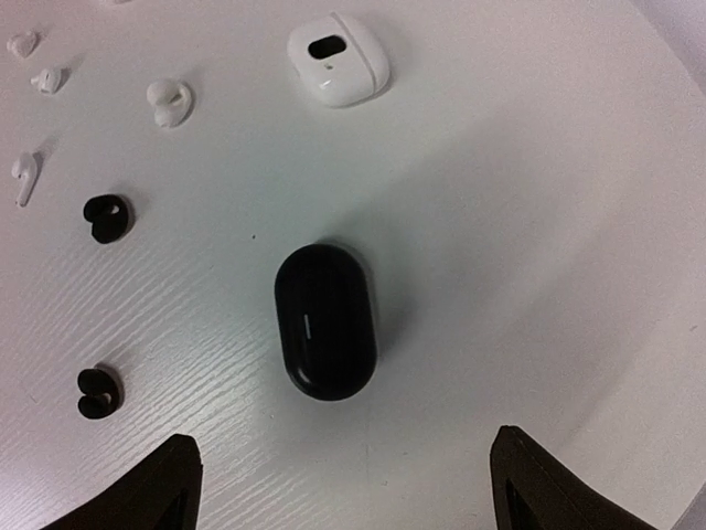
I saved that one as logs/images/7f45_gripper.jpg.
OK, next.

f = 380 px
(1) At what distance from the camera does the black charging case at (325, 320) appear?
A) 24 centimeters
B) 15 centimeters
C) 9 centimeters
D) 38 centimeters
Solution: B
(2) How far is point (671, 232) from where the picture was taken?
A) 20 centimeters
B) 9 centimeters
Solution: A
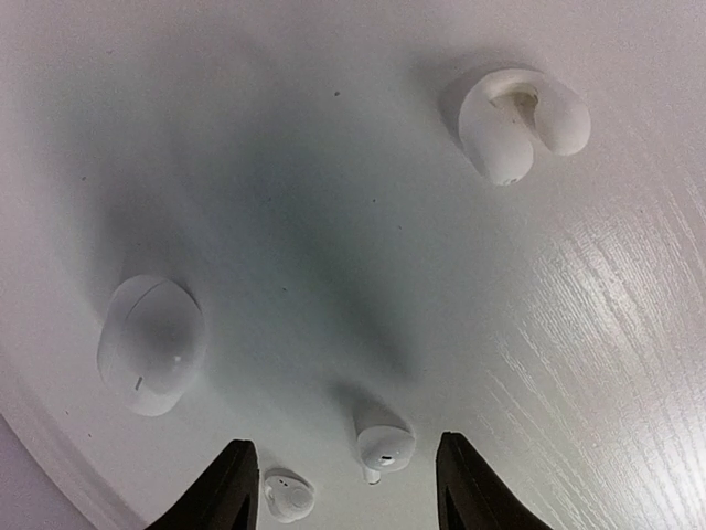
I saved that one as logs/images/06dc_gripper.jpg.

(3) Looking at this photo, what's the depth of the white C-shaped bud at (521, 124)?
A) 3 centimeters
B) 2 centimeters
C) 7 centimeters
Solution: C
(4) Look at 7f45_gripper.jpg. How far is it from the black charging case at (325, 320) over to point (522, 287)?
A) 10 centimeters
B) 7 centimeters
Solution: A
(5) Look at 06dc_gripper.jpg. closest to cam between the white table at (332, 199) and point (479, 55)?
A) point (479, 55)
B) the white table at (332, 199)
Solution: A
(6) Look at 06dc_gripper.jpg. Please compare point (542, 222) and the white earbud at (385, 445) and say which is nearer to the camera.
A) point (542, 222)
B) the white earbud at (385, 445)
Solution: A
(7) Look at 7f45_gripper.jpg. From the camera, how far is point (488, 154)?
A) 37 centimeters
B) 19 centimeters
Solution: B
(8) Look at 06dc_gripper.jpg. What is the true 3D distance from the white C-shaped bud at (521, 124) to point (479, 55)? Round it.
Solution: 2 centimeters
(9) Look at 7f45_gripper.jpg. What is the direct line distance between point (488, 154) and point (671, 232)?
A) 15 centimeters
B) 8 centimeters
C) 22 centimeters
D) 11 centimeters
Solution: A
